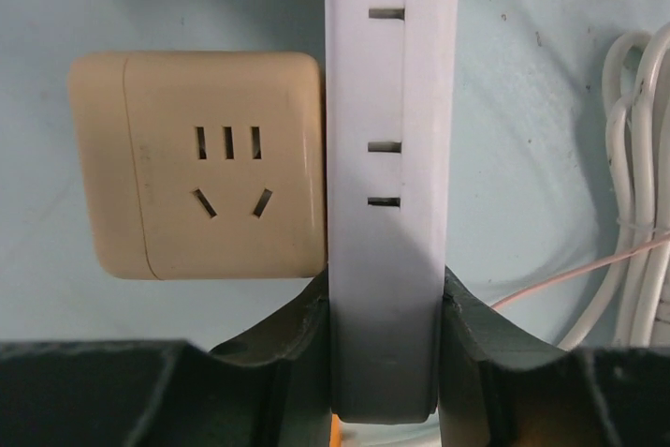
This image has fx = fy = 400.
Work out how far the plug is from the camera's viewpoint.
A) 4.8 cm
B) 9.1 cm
B
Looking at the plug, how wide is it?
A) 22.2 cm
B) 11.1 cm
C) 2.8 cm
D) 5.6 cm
D
